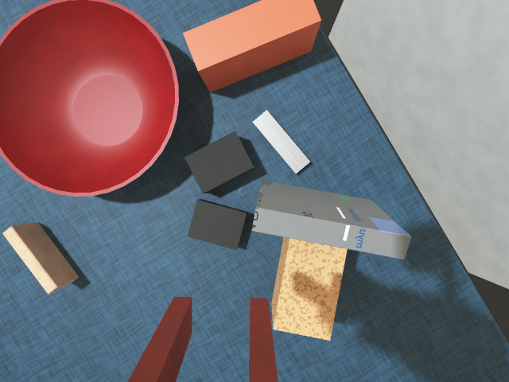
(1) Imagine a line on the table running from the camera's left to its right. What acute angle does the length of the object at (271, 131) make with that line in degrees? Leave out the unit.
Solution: 50
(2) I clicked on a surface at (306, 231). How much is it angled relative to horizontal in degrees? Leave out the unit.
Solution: 13
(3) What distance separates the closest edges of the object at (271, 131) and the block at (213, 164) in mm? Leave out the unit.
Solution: 18
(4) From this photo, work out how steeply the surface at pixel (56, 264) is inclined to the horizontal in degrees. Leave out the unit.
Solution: 90
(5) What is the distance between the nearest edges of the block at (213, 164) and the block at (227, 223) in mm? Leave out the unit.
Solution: 7
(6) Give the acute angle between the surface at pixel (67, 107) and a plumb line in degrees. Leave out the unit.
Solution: 81
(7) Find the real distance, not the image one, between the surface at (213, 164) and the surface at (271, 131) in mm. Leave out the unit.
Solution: 62
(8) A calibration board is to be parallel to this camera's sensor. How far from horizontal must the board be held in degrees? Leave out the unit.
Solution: 2
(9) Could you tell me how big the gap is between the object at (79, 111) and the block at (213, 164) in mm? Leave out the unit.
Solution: 19
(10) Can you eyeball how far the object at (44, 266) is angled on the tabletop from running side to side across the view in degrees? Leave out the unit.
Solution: 52
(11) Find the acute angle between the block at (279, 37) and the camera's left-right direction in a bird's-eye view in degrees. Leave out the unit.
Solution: 22
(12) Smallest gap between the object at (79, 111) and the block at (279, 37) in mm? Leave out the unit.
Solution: 16
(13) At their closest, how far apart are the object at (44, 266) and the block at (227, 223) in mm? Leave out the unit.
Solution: 117
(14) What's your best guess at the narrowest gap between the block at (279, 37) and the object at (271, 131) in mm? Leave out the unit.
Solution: 37
